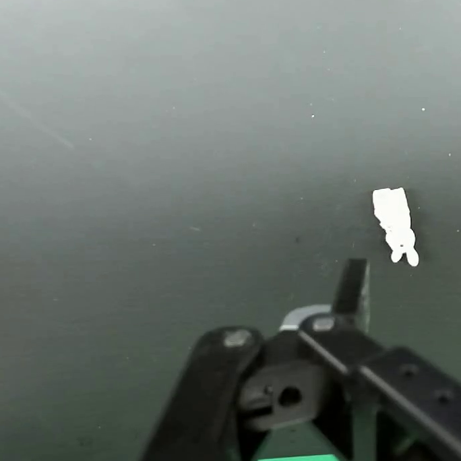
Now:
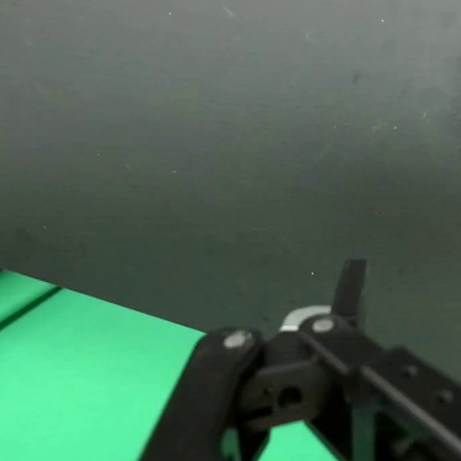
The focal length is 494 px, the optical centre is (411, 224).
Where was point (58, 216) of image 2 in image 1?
[108, 416]
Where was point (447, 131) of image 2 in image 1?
[372, 251]
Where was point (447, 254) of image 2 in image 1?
[408, 331]
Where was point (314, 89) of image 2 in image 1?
[271, 257]
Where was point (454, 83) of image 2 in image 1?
[364, 219]
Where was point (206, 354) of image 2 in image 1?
on the gripper
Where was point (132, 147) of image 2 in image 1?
[151, 344]
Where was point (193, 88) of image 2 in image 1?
[185, 287]
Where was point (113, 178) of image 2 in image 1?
[143, 371]
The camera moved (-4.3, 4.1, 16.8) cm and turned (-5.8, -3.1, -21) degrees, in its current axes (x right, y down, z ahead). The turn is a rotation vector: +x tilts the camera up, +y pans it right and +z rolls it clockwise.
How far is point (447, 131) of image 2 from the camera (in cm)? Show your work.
In image 1: (372, 251)
Lens distortion: small
With the camera's turn undone = (372, 251) rotated by (5.8, 3.1, 21) degrees = (400, 191)
Disparity in y = 191 - 131 = 60 px
Pixels from centre = 191 - 224 = -33 px
Depth = (focal length × move down - pixels from centre × move ahead) / disparity = (494 × 4.1 - (-33) × 16.8) / 60 = (2025.4 - (-554.4)) / 60 = 2579.8 / 60 = 43.0 cm
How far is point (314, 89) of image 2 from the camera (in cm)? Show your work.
In image 1: (271, 257)
Lens distortion: small
With the camera's turn undone = (271, 257) rotated by (5.8, 3.1, 21) degrees = (305, 161)
Disparity in y = 161 - 89 = 72 px
Pixels from centre = 161 - 224 = -63 px
Depth = (focal length × move down - pixels from centre × move ahead) / disparity = (494 × 4.1 - (-63) × 16.8) / 72 = (2025.4 - (-1058.4)) / 72 = 3083.8 / 72 = 42.8 cm
